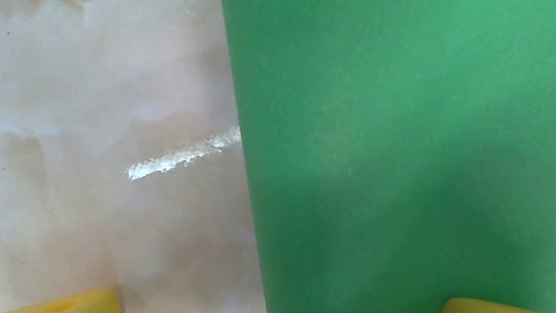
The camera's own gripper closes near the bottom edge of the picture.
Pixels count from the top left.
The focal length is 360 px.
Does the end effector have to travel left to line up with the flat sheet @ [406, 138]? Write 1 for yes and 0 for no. 0
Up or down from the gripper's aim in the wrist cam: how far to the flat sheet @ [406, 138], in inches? 1.8 in up.
